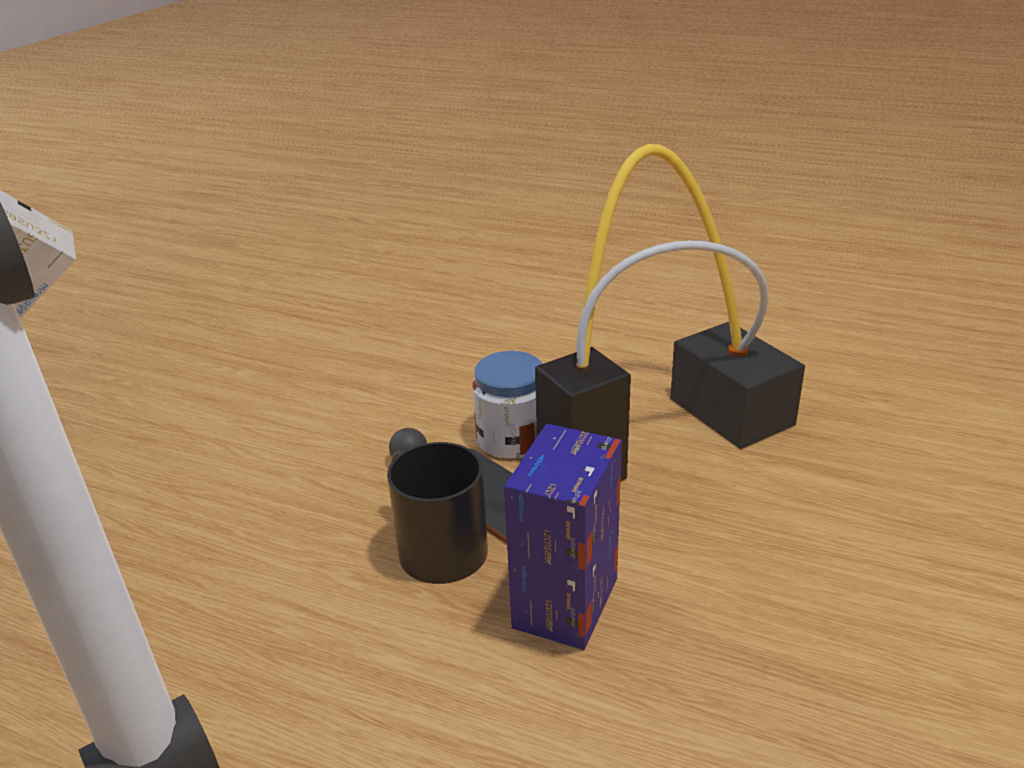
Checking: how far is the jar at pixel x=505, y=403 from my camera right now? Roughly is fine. Approximately 974 mm.
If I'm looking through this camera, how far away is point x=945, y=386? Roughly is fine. Approximately 1109 mm.
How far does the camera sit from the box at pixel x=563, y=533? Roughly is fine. Approximately 726 mm.
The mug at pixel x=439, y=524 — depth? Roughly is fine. Approximately 823 mm.
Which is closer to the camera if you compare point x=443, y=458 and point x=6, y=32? Point x=443, y=458.
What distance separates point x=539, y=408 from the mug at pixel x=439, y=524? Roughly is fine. Approximately 186 mm.
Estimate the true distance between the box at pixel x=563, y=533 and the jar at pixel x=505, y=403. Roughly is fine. Approximately 271 mm.
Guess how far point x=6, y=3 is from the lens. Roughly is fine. Approximately 2877 mm.
